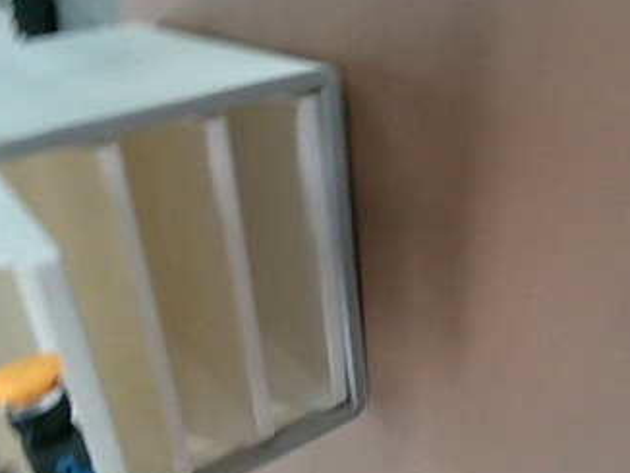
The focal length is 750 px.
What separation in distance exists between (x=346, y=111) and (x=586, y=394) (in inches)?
9.54

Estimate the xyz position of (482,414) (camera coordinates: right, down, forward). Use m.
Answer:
(0.106, 0.113, 0.466)

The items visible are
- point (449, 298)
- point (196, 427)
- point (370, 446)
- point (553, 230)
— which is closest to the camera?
point (553, 230)

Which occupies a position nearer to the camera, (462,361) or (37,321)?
(37,321)

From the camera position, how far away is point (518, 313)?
0.41 meters

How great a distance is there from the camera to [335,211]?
52.6 centimetres

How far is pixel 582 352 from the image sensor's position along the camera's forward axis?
1.214ft

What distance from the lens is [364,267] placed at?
544 millimetres

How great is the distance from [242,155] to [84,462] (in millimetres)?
228

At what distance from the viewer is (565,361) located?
0.38 m

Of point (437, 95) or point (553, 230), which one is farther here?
point (437, 95)

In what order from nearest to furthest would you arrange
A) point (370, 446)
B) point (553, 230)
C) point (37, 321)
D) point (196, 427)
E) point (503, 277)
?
point (37, 321)
point (553, 230)
point (503, 277)
point (196, 427)
point (370, 446)

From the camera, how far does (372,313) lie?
21.87 inches

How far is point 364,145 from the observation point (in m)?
0.50

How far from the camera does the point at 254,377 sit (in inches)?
21.45

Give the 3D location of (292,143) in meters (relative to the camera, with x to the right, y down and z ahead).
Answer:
(-0.014, -0.063, 0.519)

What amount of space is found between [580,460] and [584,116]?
191mm

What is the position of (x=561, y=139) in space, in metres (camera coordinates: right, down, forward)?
(0.116, -0.046, 0.344)

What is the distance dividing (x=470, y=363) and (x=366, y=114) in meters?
0.17

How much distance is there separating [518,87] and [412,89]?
3.46 inches

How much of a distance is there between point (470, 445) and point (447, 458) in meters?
0.04

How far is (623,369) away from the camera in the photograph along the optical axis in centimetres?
34.9

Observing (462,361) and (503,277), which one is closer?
(503,277)
